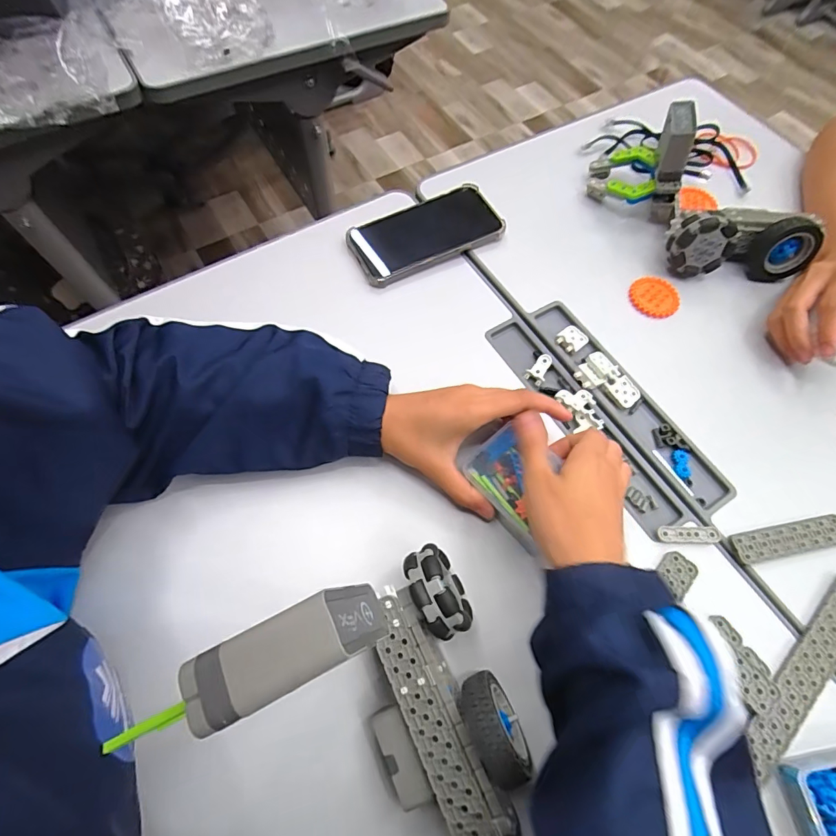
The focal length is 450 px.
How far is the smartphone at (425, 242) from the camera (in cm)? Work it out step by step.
Edge pixels: (357, 261), (491, 206)
Actual size parallel to the image plane ≈ 15.8 cm
Size in pixels = √((491 − 357)² + (261 − 206)²) = 145 px
Distance from the camera = focal length × actual size / size in pixels = 450 × 15.8 / 145 = 49.0 cm
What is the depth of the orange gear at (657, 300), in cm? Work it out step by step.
Edge pixels: (628, 298), (680, 298)
Actual size parallel to the image plane ≈ 5.5 cm
Size in pixels = 680 − 628 = 52 px
Distance from the camera = focal length × actual size / size in pixels = 450 × 5.5 / 52 = 47.6 cm
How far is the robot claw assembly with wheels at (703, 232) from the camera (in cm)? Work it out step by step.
Edge pixels: (610, 119), (781, 281)
Actual size parallel to the image plane ≈ 25.1 cm
Size in pixels = √((781 − 610)² + (281 − 119)²) = 236 px
Distance from the camera = focal length × actual size / size in pixels = 450 × 25.1 / 236 = 47.9 cm
